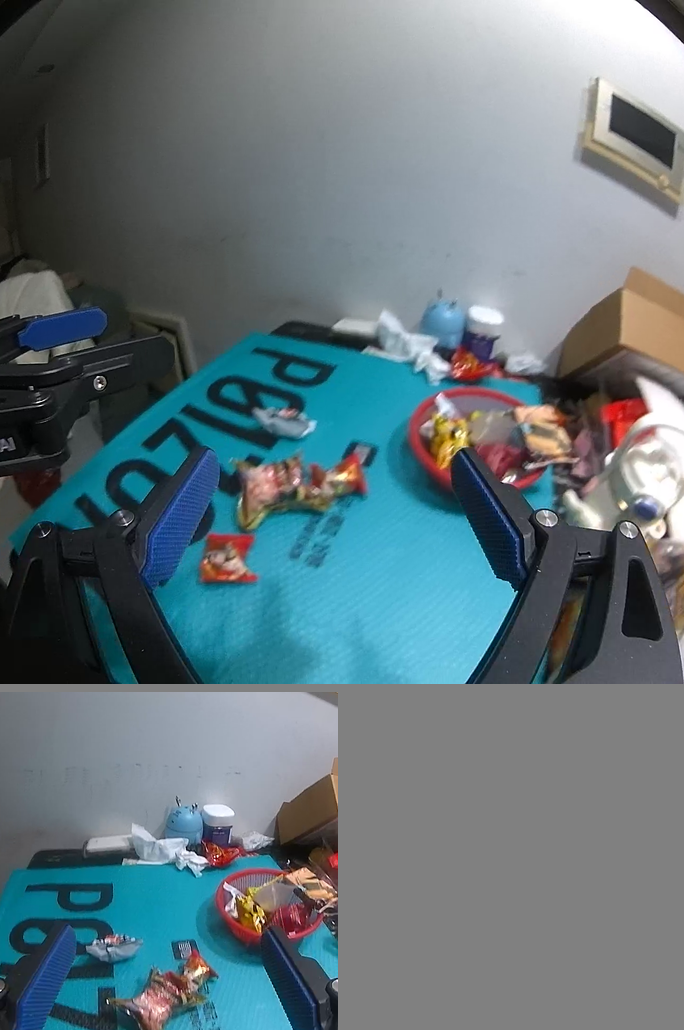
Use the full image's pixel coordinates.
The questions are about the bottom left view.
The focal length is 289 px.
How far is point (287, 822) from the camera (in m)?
0.664
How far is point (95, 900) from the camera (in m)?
0.505
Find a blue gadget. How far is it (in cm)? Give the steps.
Location: (183, 822)
Edge pixels: (167, 816), (202, 830)
Apparent size = √((202 − 167)² + (830 − 816)²) = 38 px
True size ≈ 8.3 cm
Depth = focal length × true size ÷ apparent size = 289 × 8.3 ÷ 38 = 63.1 cm
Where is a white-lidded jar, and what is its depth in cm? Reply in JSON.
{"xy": [219, 824], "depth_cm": 63.6}
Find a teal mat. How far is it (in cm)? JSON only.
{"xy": [81, 904], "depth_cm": 49.2}
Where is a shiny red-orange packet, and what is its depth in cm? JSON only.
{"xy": [197, 971], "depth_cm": 34.4}
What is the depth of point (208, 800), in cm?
67.5
